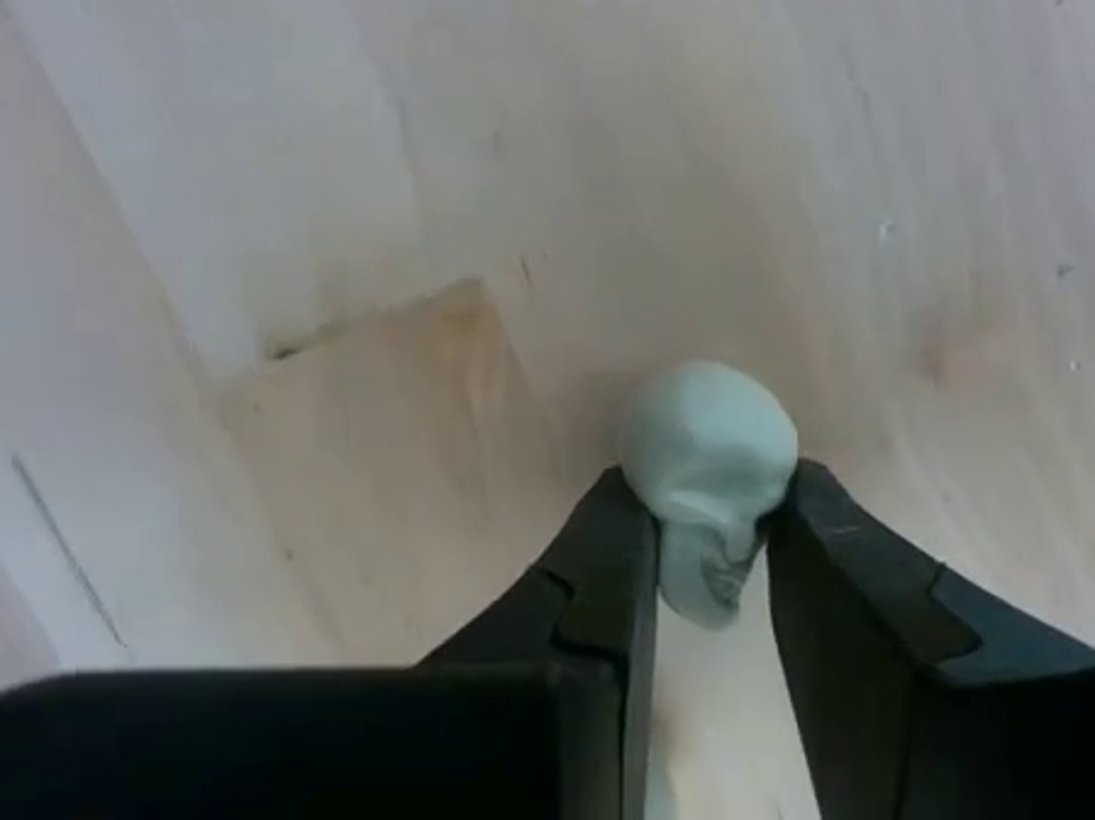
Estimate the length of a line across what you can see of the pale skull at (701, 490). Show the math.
True size ≈ 2.0 cm
Edges: (622, 459), (765, 516)
Size in pixels = √((765 − 622)² + (516 − 459)²) = 154 px
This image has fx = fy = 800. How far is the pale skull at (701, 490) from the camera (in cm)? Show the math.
Distance from the camera = focal length × true size ÷ size in pixels = 800 × 2.0 ÷ 154 = 10.4 cm
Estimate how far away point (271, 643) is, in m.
0.12
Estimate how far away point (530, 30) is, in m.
0.10
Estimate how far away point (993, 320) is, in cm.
10.3
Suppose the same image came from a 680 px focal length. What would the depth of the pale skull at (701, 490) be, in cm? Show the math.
Distance from the camera = focal length × true size ÷ size in pixels = 680 × 2.0 ÷ 154 = 8.8 cm
